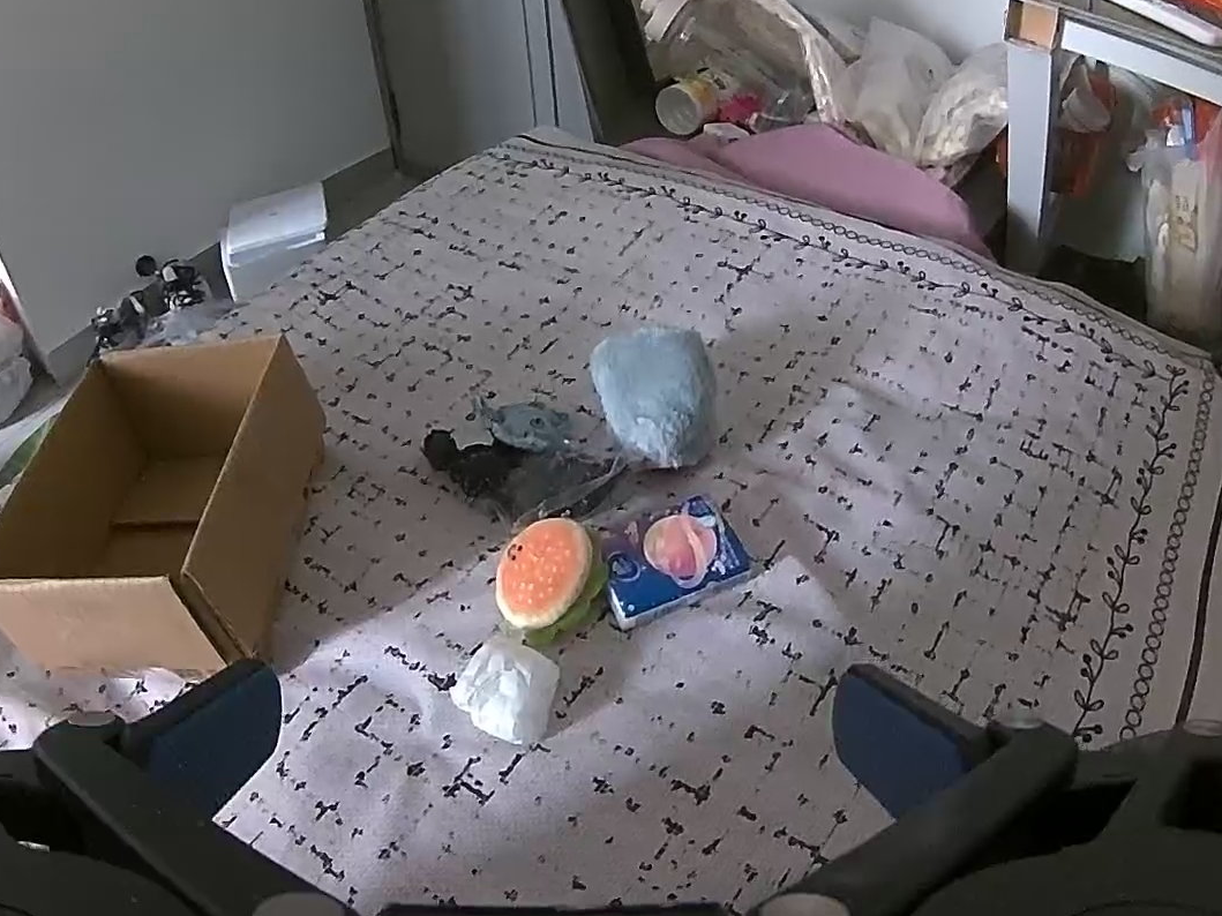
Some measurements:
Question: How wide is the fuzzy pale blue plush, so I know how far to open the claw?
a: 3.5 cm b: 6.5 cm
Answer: b

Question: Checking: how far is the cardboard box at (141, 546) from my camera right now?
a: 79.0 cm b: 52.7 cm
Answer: b

